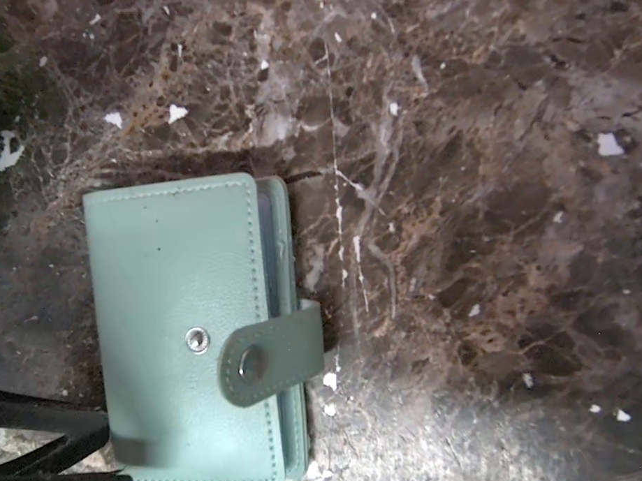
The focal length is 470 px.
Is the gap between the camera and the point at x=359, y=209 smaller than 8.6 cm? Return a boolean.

False

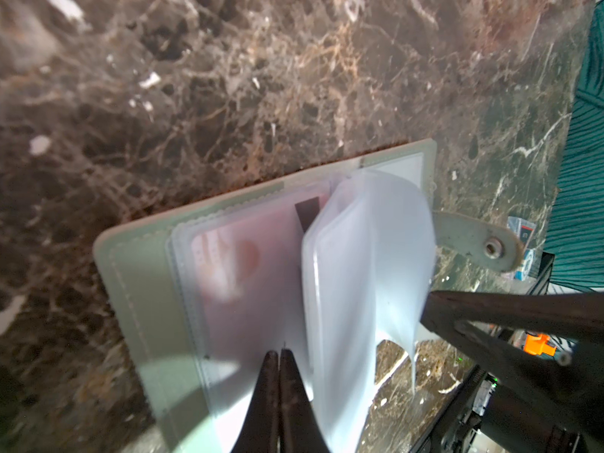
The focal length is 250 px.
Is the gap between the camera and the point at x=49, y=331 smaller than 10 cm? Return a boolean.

True

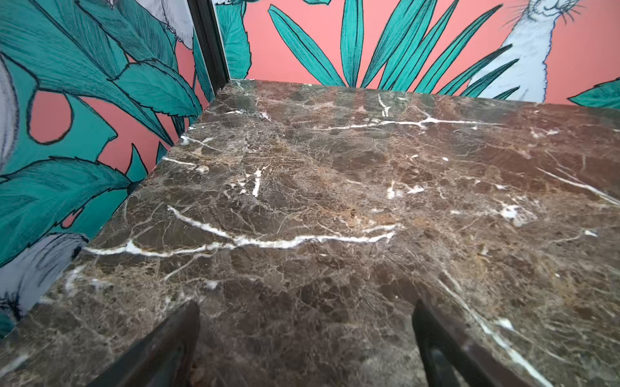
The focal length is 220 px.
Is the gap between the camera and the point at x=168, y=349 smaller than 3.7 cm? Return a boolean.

False

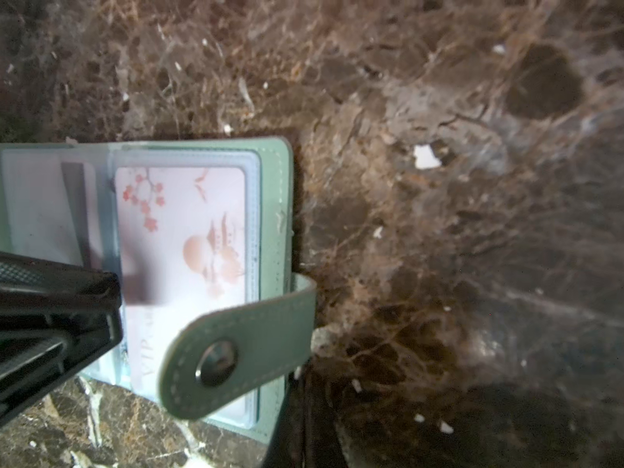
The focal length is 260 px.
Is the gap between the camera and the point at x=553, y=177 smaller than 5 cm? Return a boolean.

False

